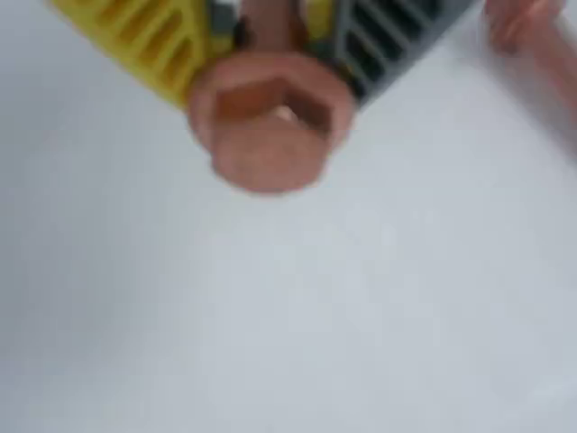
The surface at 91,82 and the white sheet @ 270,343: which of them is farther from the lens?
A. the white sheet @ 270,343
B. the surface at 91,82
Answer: A. the white sheet @ 270,343
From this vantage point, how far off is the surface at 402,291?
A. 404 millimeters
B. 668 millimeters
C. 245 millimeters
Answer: C. 245 millimeters
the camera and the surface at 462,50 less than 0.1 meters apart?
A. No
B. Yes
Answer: A. No
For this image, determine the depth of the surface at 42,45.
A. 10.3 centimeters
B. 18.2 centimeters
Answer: B. 18.2 centimeters
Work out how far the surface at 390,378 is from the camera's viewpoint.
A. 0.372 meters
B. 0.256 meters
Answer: B. 0.256 meters
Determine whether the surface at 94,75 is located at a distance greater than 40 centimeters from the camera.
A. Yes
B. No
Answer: B. No
